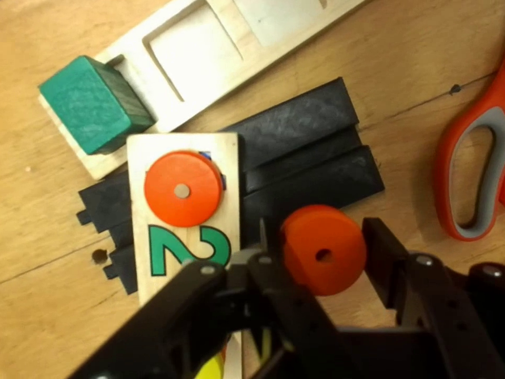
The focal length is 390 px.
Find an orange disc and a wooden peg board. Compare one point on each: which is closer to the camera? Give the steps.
Orange disc: pixel (330, 237), depth: about 15.8 cm
Wooden peg board: pixel (140, 210), depth: about 19.2 cm
Comparison: 15.8 < 19.2
Closer to the camera: orange disc
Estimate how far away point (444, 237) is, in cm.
22.2
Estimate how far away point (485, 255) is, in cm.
22.3
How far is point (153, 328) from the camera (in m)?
0.09
